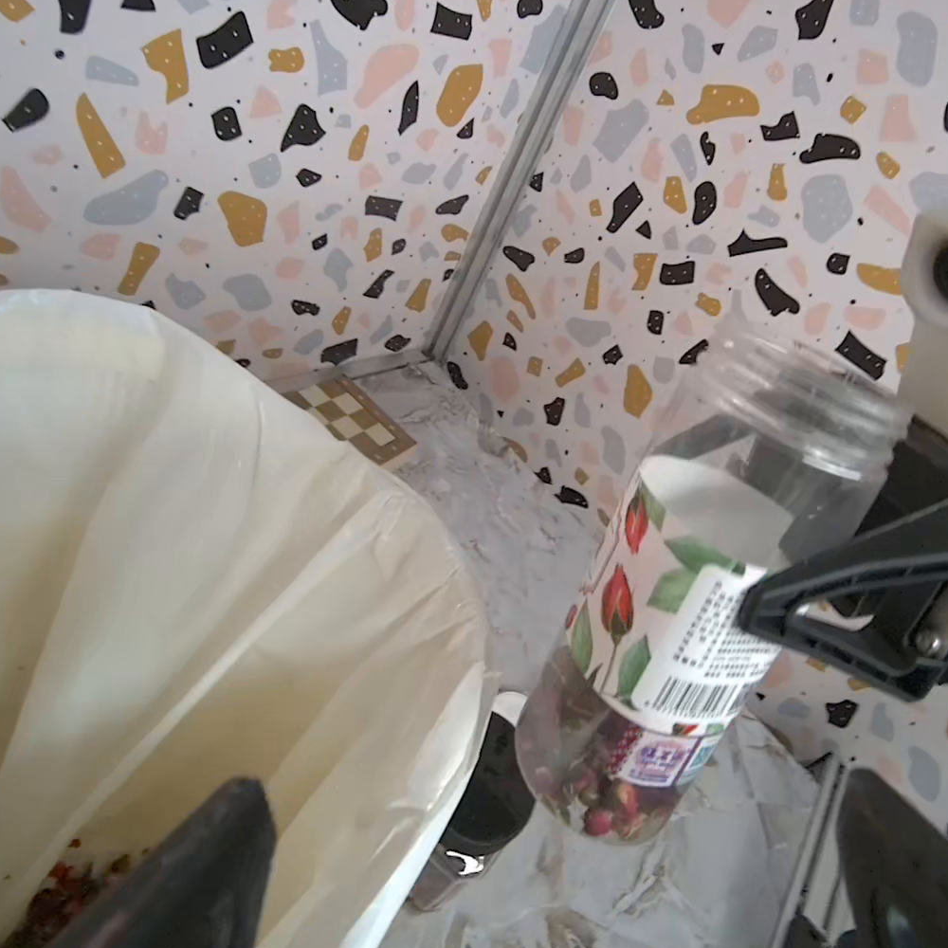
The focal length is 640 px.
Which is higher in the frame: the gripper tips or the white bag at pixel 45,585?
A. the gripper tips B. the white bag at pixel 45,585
B

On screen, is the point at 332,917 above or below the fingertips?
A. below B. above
A

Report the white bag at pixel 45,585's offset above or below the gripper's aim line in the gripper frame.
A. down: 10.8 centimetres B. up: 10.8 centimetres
A

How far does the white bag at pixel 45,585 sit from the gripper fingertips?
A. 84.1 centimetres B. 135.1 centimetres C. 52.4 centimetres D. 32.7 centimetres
D

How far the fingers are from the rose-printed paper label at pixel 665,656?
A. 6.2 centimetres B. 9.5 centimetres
B

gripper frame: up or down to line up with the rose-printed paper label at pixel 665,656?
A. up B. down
B

